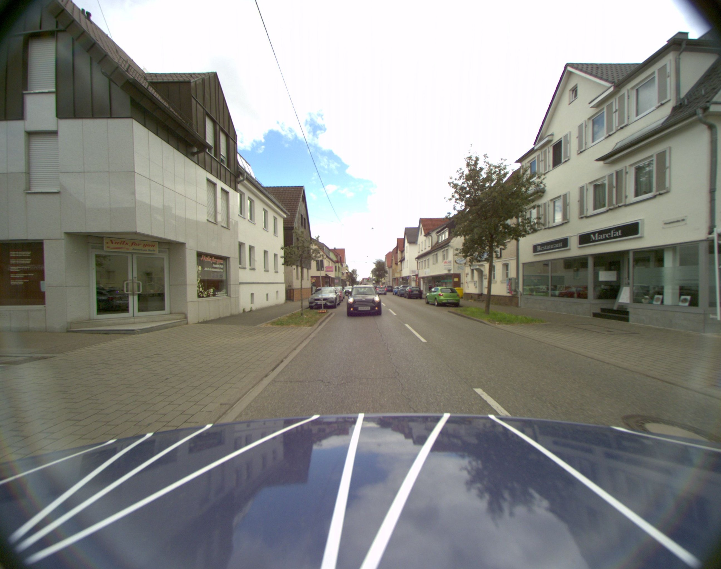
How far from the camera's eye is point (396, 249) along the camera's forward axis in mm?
73464

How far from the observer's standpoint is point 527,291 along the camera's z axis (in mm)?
14621

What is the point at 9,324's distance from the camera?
7.12 meters

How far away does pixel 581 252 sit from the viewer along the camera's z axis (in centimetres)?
1092

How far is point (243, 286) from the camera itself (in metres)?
13.5

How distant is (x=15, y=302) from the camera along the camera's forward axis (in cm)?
758

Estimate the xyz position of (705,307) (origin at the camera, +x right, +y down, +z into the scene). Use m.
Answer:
(9.40, 0.55, 6.92)

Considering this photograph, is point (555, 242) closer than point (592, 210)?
No

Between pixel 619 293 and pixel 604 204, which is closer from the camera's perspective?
pixel 604 204

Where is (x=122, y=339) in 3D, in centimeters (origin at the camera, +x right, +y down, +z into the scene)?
(-671, 147, 710)

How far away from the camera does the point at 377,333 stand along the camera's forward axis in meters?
8.69

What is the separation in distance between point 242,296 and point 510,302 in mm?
15895

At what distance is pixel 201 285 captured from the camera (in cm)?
1072

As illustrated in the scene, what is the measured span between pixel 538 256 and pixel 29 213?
65.3 feet

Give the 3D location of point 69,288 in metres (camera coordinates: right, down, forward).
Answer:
(-8.40, 0.03, 7.27)

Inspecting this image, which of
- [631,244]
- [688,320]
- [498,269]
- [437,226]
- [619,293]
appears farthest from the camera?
[437,226]

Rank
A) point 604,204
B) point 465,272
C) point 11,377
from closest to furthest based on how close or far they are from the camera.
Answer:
point 11,377
point 604,204
point 465,272

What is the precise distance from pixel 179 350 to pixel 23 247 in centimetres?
573

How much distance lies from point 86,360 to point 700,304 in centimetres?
1533

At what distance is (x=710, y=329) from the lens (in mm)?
6929

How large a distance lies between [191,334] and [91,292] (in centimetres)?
319

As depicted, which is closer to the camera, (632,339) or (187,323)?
(632,339)

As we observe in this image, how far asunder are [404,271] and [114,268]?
49770mm
